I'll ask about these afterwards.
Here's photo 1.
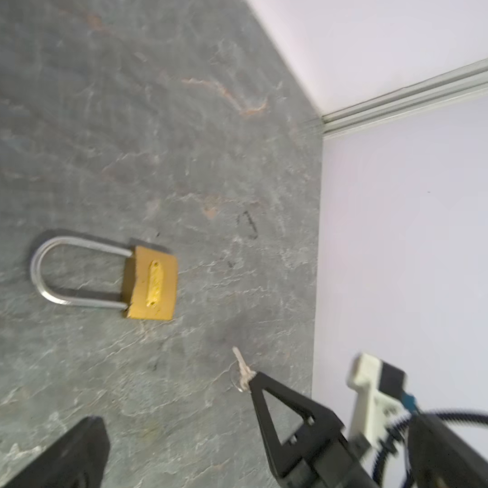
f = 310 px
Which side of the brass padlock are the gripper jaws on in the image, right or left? Right.
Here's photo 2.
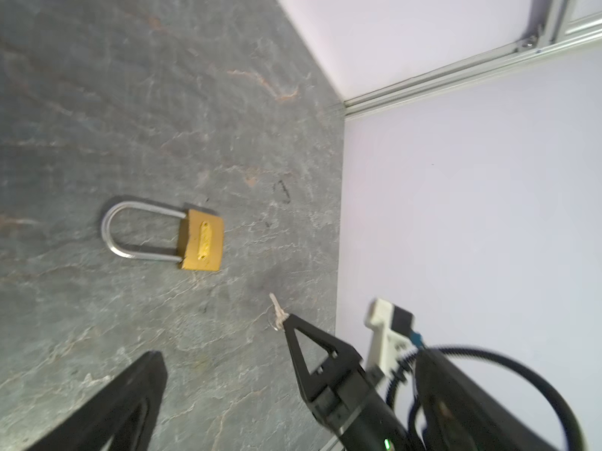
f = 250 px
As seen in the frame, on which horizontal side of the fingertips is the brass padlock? Left.
